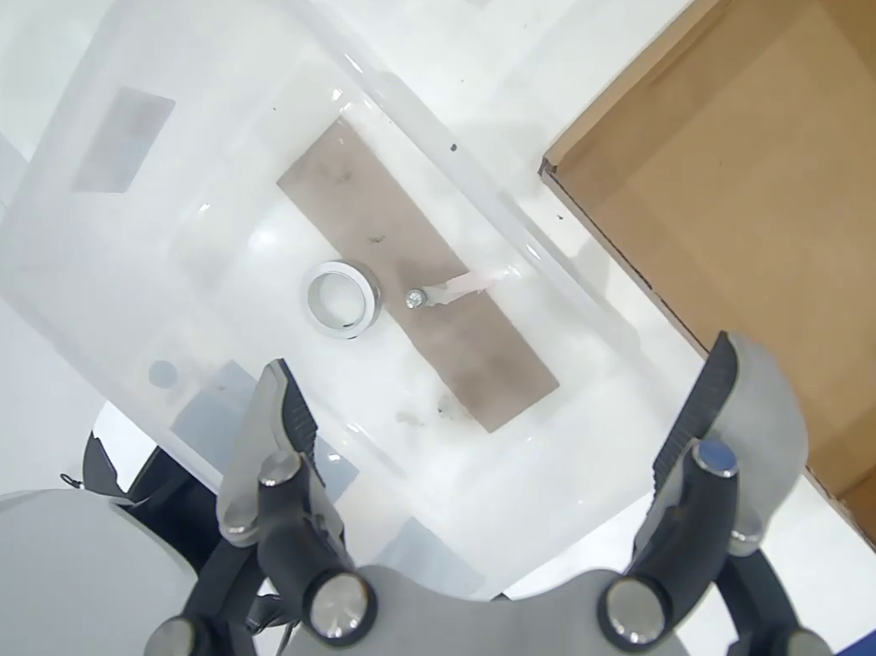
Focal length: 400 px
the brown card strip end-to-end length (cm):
22
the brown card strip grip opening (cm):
6
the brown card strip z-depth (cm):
27
